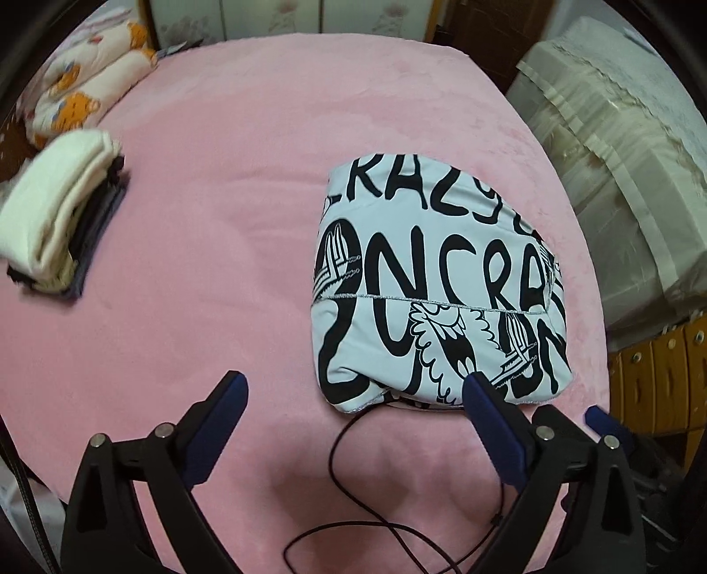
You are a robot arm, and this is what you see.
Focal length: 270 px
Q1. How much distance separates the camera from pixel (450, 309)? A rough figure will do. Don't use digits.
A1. eleven inches

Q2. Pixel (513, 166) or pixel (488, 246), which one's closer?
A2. pixel (488, 246)

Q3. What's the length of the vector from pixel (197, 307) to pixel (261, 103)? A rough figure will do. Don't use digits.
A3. twenty-three inches

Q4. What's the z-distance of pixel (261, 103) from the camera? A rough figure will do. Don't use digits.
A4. twenty-two inches

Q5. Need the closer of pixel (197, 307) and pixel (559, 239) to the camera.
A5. pixel (197, 307)

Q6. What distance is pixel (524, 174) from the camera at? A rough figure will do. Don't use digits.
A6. nineteen inches

